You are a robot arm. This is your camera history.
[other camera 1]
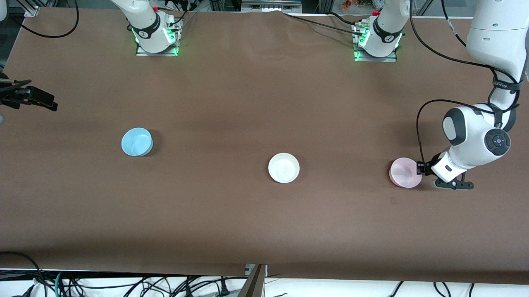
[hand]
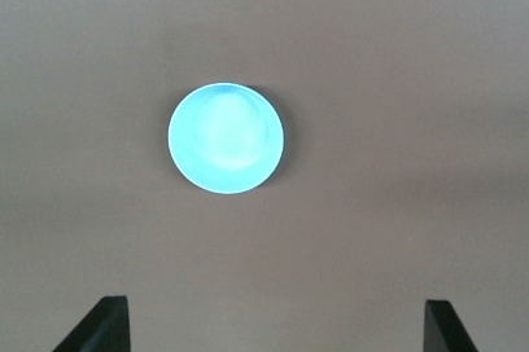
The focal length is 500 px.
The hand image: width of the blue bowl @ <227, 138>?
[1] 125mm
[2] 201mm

[1] 125mm

